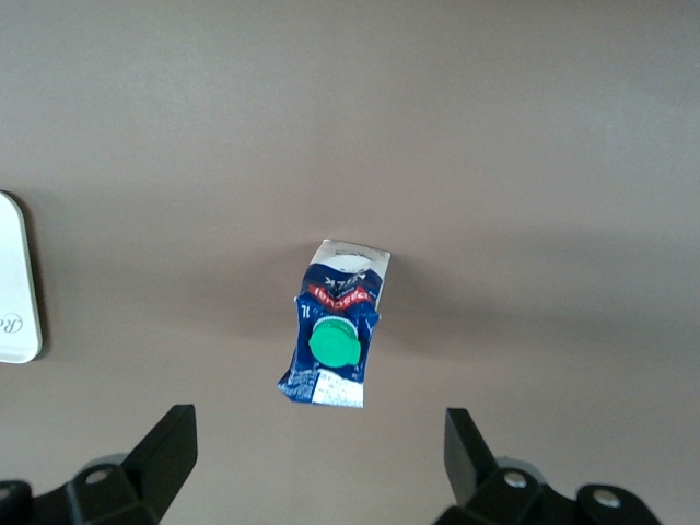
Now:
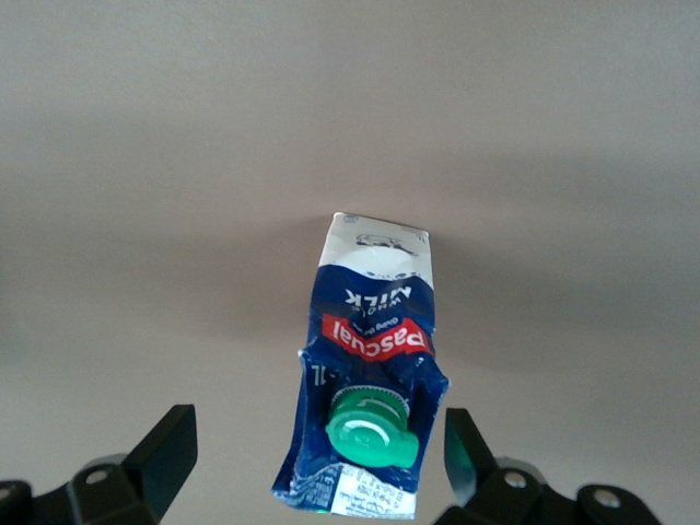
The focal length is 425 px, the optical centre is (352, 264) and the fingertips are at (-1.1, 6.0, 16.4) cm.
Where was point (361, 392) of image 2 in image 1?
[329, 320]
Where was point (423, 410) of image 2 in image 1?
[365, 333]
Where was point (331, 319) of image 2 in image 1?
[314, 286]
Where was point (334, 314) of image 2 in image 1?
[316, 285]
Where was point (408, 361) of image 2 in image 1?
[357, 306]
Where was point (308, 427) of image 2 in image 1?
[299, 343]
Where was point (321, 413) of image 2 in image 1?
[306, 335]
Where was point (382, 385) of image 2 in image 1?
[341, 316]
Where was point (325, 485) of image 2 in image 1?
[309, 385]
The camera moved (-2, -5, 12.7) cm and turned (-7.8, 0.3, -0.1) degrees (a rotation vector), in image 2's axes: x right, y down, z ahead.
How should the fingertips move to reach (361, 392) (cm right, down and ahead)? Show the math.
Match in image 1: (329, 320)
Lens distortion: small
With the camera's turn undone = (329, 320) rotated by (7.8, -0.3, 0.1) degrees = (327, 262)
Parallax in y = 262 − 392 = -130 px
Pixels from centre = 262 − 264 = -2 px
Depth = (focal length × move down − pixels from centre × move ahead) ÷ parallax = (425 × (-5) − (-2) × 12.7) ÷ (-130) = (-2125 − (-25.4)) ÷ (-130) = -2099.6 ÷ (-130) = 16.2 cm
Right of the camera = (x − centre x) × depth ÷ focal length = (361 − 352) × 16.2 ÷ 425 = 0.3 cm
Down from the camera = (y − centre y) × depth ÷ focal length = (392 − 264) × 16.2 ÷ 425 = 4.9 cm
Offset = (right, down, depth) − fingertips = (0.3, 4.9, 16.2) − (-1.1, 6.0, 16.4) = (1.4, -1.1, -0.2) cm
Would the fingertips close on that exact spot? maybe
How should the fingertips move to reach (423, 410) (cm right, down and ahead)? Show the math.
Match in image 1: (365, 333)
Lens distortion: small
With the camera's turn undone = (365, 333) rotated by (7.8, -0.3, 0.1) degrees = (363, 275)
Parallax in y = 275 − 410 = -135 px
Pixels from centre = 275 − 264 = 11 px
Depth = (focal length × move down − pixels from centre × move ahead) ÷ parallax = (425 × (-5) − 11 × 12.7) ÷ (-135) = (-2125 − 139.7) ÷ (-135) = -2264.7 ÷ (-135) = 16.8 cm
Right of the camera = (x − centre x) × depth ÷ focal length = (423 − 352) × 16.8 ÷ 425 = 2.8 cm
Down from the camera = (y − centre y) × depth ÷ focal length = (410 − 264) × 16.8 ÷ 425 = 5.8 cm
Offset = (right, down, depth) − fingertips = (2.8, 5.8, 16.8) − (-1.1, 6.0, 16.4) = (3.9, -0.2, 0.4) cm
Would the fingertips close on that exact spot? maybe
